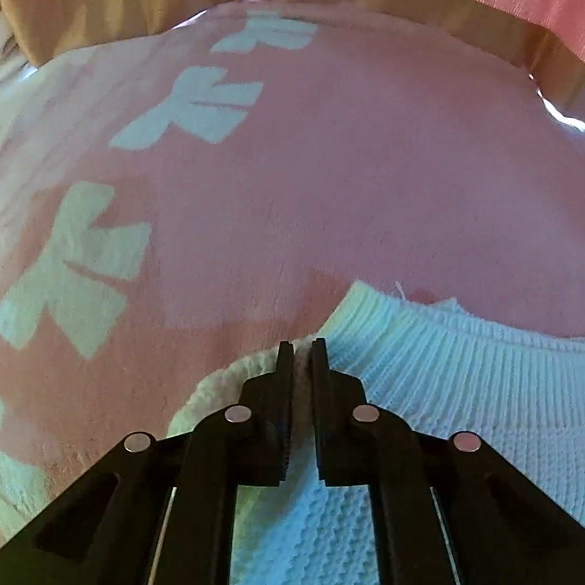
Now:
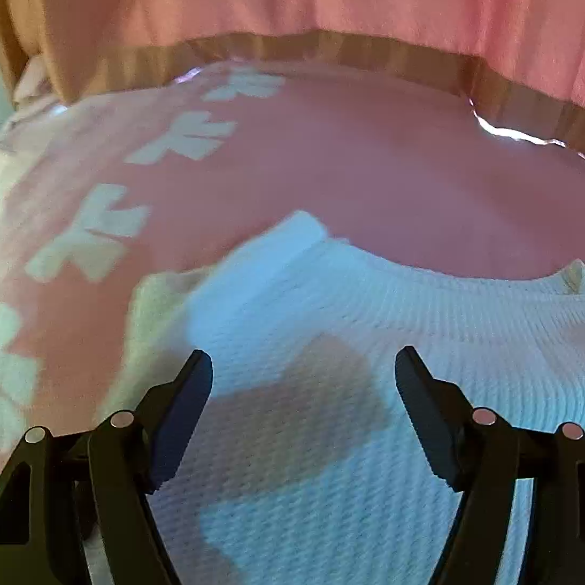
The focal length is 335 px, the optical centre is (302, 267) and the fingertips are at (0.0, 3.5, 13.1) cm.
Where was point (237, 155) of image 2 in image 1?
[267, 137]
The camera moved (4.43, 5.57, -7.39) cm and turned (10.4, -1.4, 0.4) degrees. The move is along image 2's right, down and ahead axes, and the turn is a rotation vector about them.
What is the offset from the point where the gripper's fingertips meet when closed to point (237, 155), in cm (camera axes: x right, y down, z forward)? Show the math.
In image 1: (267, 137)
Lens distortion: small
Without the rotation = (267, 137) rotated by (-10.4, 1.4, -0.4) degrees = (276, 203)
Parallax in y = 203 - 155 = 48 px
Pixels from centre = 203 - 267 = -64 px
Depth = (focal length * move down - pixels from centre * move ahead) / parallax = (335 * 5.57 - (-64) * (-7.39)) / 48 = (1865.95 - 472.96) / 48 = 1392.99 / 48 = 29.0 cm
Right of the camera: about -6.0 cm
Down from the camera: about -10.1 cm
From the fingertips = (right, down, depth) - fingertips = (-6.0, -10.1, 29.0) - (0.0, 3.5, 13.1) = (-6.0, -13.6, 15.9) cm
If I closed now, would that point be between the fingertips? no
